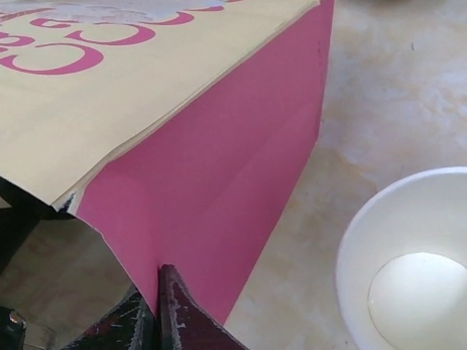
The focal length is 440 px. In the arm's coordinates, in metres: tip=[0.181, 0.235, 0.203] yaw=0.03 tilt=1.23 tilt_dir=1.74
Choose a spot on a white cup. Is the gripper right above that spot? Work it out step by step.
White cup: pixel (466, 273)
Going straight down, the gripper lands at: (261, 322)
Offset right in the image ≈ 0.125 m
Offset up in the image ≈ 0.019 m
Image right, in the arm's axes = (cos(yaw), sin(yaw)) = (cos(0.03), sin(0.03)) = (1.000, 0.030)
Image up, in the arm's axes = (-sin(yaw), cos(yaw)) = (-0.030, 1.000)
Move = offset right × image right + offset up × image up = 0.125 × (1.000, 0.030) + 0.019 × (-0.030, 1.000) = (0.124, 0.023) m
Target = tip + move = (0.181, 0.235) + (0.124, 0.023) = (0.305, 0.258) m
Length of the move = √(0.124² + 0.023²) = 0.126 m
Lined up (within 0.02 m)? 0.126 ≥ 0.02, so no
